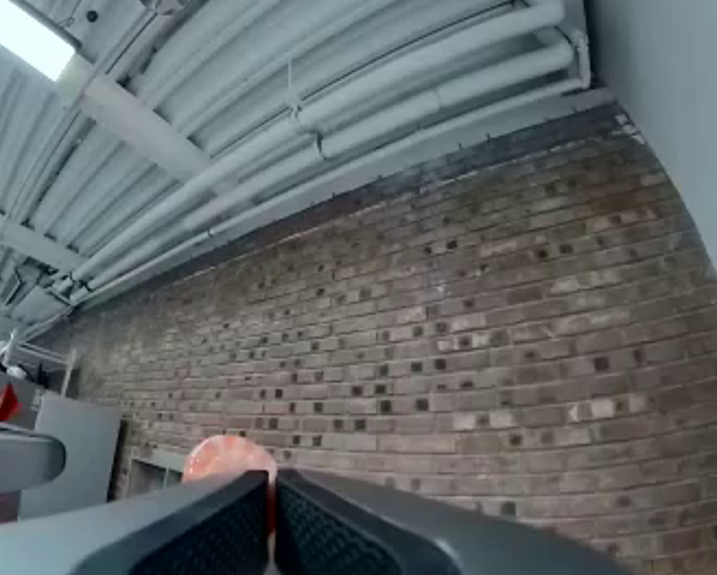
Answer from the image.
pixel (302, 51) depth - 1271 millimetres
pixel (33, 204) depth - 1786 millimetres
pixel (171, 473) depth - 1072 millimetres
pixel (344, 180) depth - 1530 millimetres
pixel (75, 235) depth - 2151 millimetres
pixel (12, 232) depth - 1784 millimetres
